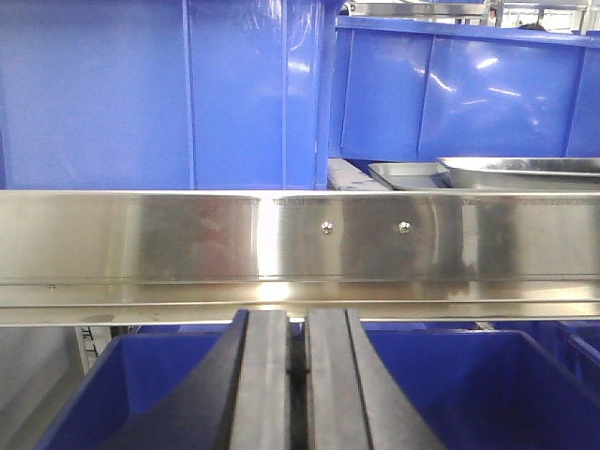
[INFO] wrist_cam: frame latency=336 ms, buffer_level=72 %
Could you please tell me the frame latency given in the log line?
336 ms
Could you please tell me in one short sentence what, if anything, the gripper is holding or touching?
The gripper doesn't appear to be holding anything.
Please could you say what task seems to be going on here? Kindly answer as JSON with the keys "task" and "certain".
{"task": "unclear; the gripper is in front of a steel work surface", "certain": false}
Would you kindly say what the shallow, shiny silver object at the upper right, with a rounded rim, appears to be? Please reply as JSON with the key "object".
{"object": "metal tray"}
I need to know: is the steel rail at [187, 244] over 31 in from the camera? (Y/N)
N
